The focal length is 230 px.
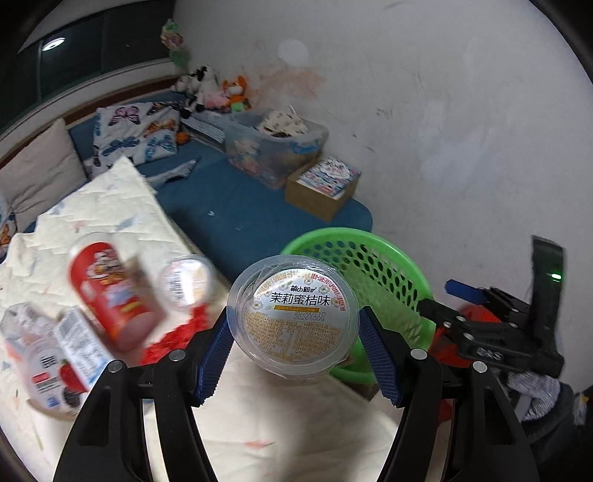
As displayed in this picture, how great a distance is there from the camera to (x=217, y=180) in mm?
937

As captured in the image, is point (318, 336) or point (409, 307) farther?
point (409, 307)

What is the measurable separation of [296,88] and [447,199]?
0.826m

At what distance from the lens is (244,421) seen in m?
0.166

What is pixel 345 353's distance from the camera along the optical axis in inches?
3.91

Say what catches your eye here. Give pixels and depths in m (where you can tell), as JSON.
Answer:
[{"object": "small white-lidded cup", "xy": [185, 282], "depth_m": 0.225}, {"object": "green basket", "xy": [374, 267], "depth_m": 0.433}, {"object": "red can", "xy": [111, 293], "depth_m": 0.163}, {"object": "clear plastic cup", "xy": [292, 318]}]

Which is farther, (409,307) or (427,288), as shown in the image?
(409,307)

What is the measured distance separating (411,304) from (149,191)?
1.726 ft

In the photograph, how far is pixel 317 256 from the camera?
1.388ft

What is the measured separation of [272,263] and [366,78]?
0.900m

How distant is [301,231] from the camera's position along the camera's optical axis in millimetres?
796

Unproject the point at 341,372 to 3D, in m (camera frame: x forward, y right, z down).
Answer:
(0.241, 0.056, 0.143)

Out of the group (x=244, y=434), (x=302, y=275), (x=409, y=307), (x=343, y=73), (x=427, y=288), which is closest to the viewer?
(x=302, y=275)

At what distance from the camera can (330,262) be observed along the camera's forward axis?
45.0 centimetres

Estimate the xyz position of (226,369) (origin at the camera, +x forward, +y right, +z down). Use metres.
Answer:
(0.198, -0.068, 0.116)

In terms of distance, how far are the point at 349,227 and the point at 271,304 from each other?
0.788 metres

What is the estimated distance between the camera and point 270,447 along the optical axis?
0.151 m

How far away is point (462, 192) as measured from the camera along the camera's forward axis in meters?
0.642
